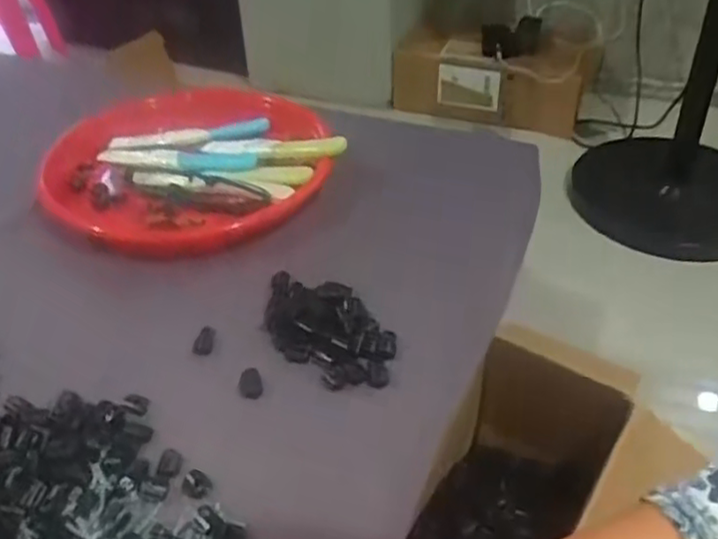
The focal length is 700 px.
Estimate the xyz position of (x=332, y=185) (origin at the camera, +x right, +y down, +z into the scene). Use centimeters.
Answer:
(-3.3, -10.4, 86.6)

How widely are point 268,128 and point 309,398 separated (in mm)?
375

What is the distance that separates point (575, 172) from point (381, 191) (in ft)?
3.711

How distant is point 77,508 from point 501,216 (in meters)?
0.636

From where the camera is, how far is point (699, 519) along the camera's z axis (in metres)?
0.313

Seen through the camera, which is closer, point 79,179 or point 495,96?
point 79,179

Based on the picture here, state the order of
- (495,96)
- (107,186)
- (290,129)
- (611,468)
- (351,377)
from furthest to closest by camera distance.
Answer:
1. (495,96)
2. (611,468)
3. (290,129)
4. (107,186)
5. (351,377)

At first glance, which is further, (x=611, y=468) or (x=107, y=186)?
(x=611, y=468)

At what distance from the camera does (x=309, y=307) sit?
49.3 centimetres

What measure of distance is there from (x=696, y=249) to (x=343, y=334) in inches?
54.97

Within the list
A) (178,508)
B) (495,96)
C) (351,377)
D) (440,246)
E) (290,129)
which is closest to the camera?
(178,508)

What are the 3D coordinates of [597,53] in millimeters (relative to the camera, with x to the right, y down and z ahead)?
(707, -640, 2084)

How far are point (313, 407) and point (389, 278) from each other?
541 mm

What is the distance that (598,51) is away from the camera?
2081mm

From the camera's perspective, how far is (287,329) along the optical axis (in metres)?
0.488

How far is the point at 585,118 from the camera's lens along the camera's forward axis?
204.1 centimetres

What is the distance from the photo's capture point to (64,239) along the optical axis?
59.6 centimetres

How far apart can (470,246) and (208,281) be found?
453mm

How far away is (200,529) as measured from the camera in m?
0.368

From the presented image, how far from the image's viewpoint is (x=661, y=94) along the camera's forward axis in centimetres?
225.3

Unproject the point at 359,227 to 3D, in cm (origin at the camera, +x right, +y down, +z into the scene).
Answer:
(0.0, -5.6, 93.1)

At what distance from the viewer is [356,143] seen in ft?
2.670

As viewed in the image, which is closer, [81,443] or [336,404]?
[81,443]
